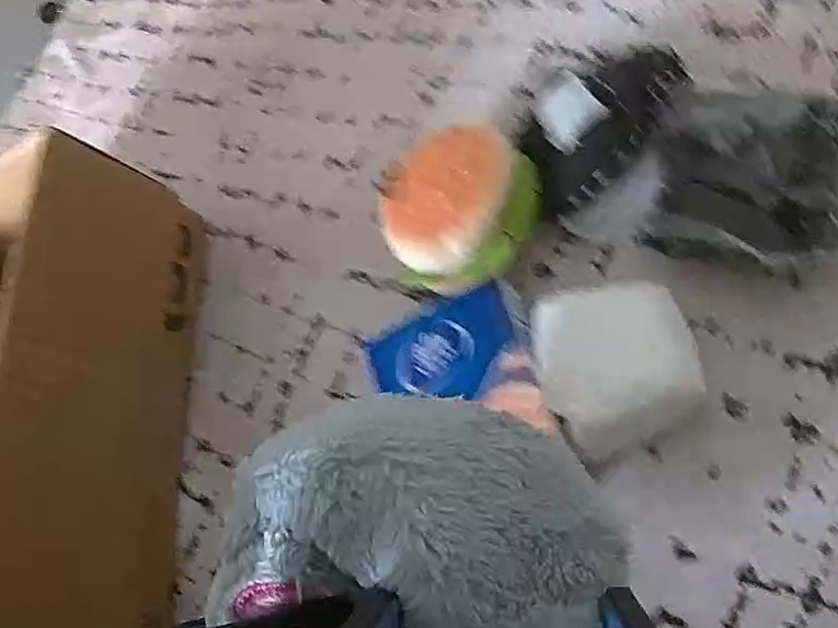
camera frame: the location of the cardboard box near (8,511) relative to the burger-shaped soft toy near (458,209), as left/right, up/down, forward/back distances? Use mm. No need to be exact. left by 154 / down by 98 / back by 12
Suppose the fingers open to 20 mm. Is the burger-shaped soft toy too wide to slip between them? yes
